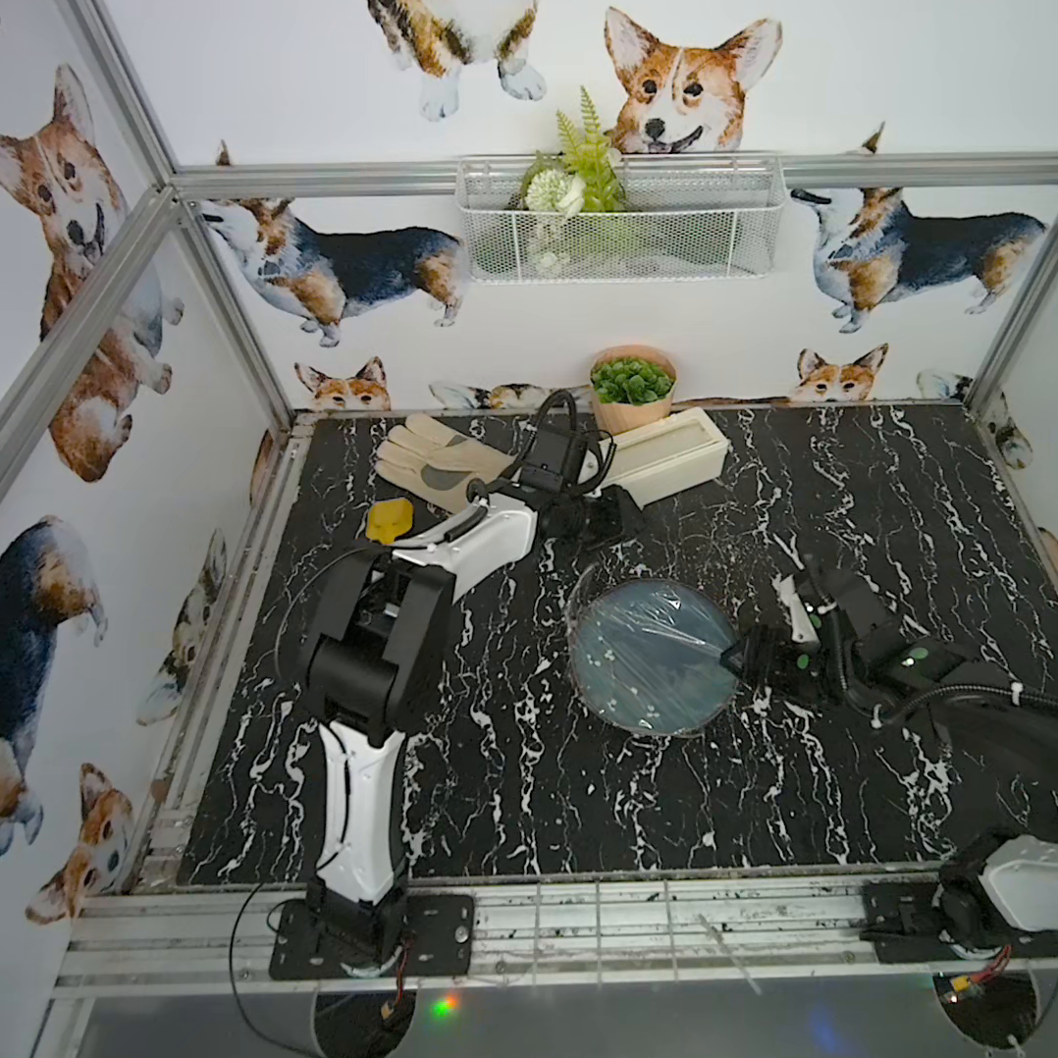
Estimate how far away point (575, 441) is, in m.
0.821
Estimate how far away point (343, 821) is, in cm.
60.4
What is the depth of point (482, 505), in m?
0.708
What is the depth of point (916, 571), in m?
1.037
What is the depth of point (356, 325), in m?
1.132
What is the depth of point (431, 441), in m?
1.190
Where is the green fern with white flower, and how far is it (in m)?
(577, 174), 0.836 m
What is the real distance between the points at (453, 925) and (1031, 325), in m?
1.123
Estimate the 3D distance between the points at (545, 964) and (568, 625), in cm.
37.6
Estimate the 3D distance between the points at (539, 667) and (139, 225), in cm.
72.2
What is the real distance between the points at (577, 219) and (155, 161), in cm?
53.0
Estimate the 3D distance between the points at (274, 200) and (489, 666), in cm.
68.3
